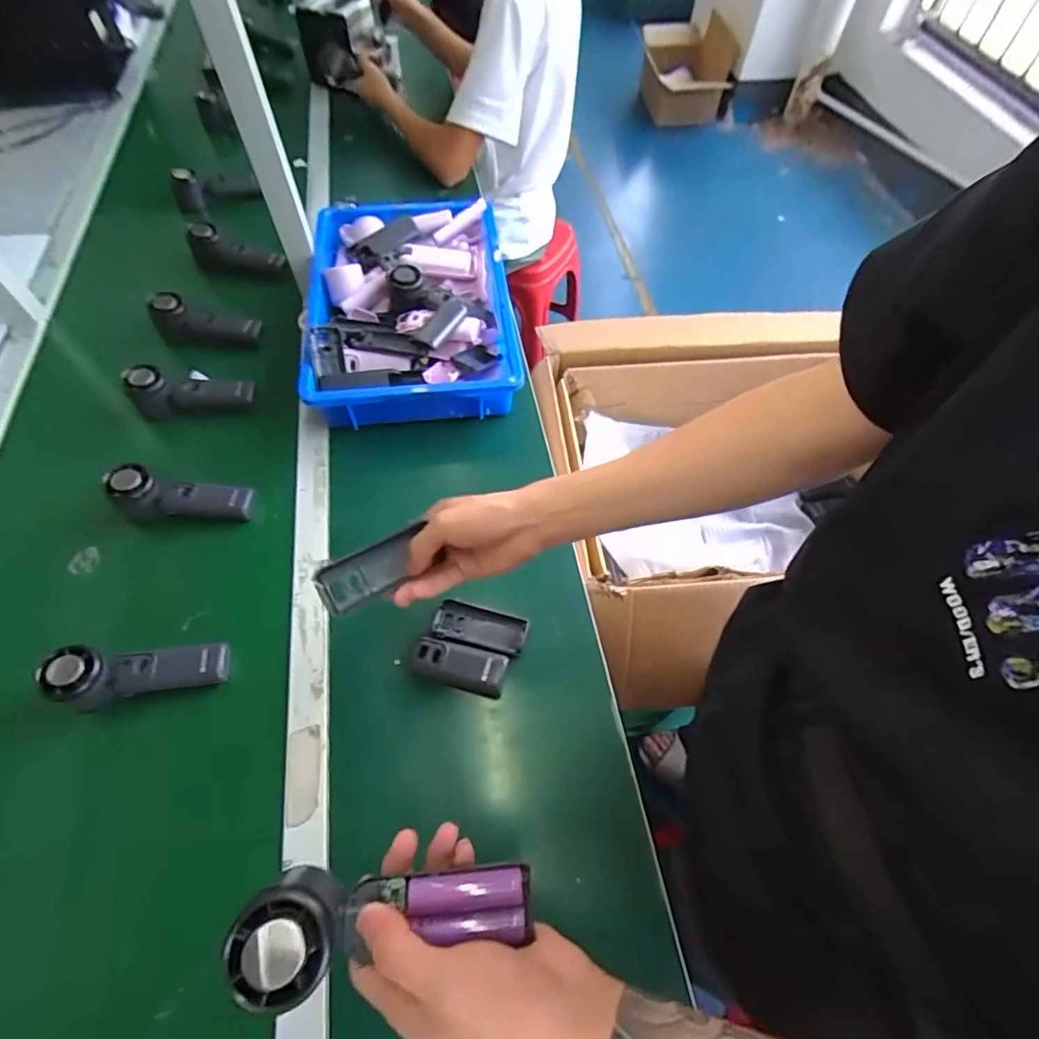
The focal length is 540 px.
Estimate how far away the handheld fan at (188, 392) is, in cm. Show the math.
Opposite edges: (121, 382), (254, 405)
Real size ≈ 19.1 cm
Size in the image = √((254 - 121)² + (405 - 382)²) = 135 px
Depth = focal length × real size / size in the image = 540 × 19.1 / 135 = 76.4 cm
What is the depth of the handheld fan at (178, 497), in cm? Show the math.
Opposite edges: (103, 484), (251, 517)
Real size ≈ 18.7 cm
Size in the image = √((251 - 103)² + (517 - 484)²) = 152 px
Depth = focal length × real size / size in the image = 540 × 18.7 / 152 = 66.4 cm
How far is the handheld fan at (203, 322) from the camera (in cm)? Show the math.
Opposite edges: (146, 307), (258, 343)
Real size ≈ 18.4 cm
Size in the image = √((258 - 146)² + (343 - 307)²) = 118 px
Depth = focal length × real size / size in the image = 540 × 18.4 / 118 = 84.2 cm
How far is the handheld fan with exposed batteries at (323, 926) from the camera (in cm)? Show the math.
Opposite edges: (221, 956), (530, 871)
Real size ≈ 18.3 cm
Size in the image = √((530 - 221)² + (956 - 871)²) = 320 px
Depth = focal length × real size / size in the image = 540 × 18.3 / 320 = 30.9 cm
